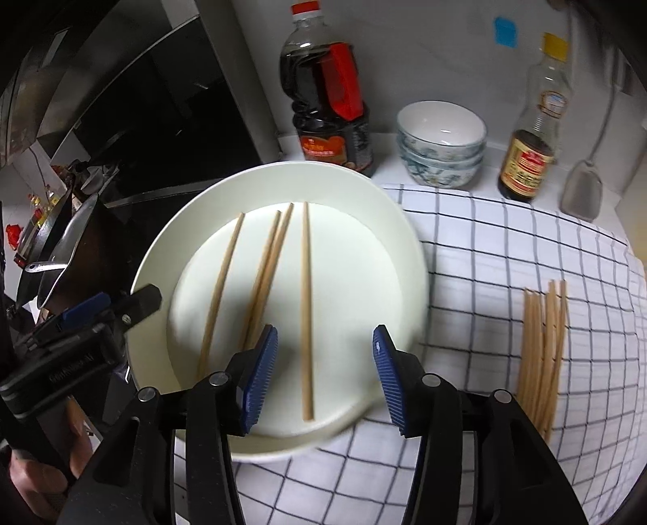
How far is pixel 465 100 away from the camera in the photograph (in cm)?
25.2

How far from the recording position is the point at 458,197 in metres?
0.270

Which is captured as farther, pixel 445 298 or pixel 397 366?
pixel 445 298

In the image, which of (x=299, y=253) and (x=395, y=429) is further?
(x=299, y=253)

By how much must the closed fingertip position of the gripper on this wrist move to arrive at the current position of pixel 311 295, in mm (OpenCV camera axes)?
(-14, -17, 106)

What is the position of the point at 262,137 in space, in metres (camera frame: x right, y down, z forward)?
(-0.100, -0.222, 0.346)

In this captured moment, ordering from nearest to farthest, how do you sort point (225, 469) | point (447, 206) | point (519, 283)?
point (225, 469)
point (519, 283)
point (447, 206)

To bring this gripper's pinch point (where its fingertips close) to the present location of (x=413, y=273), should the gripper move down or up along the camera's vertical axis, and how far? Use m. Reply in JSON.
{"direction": "up", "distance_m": 0.038}

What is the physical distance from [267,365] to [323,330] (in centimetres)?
12.7

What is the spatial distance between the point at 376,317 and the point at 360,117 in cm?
23.1

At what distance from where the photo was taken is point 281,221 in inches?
11.38

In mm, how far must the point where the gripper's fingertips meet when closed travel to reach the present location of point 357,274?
120

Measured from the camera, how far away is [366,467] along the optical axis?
0.548ft

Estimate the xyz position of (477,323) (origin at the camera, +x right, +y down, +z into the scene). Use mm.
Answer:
(154, 48, 213)

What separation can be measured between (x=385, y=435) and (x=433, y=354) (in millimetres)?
86

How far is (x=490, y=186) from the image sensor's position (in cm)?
29.7

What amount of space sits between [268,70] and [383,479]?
52.9 cm

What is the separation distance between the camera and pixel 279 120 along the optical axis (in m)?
0.367

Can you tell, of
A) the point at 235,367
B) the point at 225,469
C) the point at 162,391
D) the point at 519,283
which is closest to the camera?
the point at 225,469

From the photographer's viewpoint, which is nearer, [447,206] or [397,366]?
[397,366]

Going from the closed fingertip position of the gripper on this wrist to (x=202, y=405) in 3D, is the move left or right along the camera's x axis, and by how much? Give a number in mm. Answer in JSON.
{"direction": "left", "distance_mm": 36}

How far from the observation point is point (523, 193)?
250 millimetres

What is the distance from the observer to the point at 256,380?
0.256 ft

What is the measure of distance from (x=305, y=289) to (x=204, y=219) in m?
0.166

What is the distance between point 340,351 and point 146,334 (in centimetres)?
20.6

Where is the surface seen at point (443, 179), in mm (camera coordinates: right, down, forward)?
(145, -118, 263)

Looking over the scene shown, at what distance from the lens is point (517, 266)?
0.754ft
